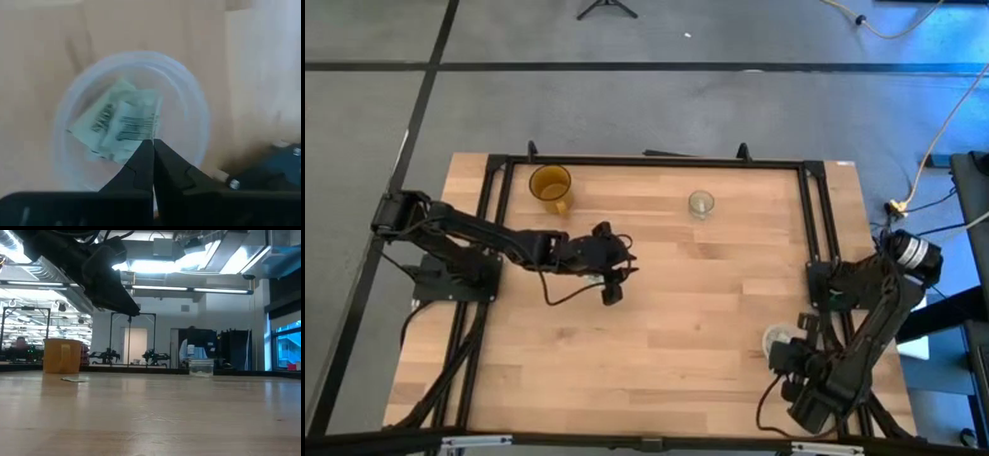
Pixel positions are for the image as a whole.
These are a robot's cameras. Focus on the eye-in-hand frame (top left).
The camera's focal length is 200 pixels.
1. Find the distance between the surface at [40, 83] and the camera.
Its depth is about 5.4 in.
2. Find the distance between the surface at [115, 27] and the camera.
Its depth is about 6.1 in.
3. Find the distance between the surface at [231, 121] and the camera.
Its depth is about 9.2 in.
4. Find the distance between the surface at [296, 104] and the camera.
Its depth is about 11.2 in.
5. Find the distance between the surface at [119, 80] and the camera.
Its depth is about 6.3 in.
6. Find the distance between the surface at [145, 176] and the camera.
Its depth is about 2.5 in.
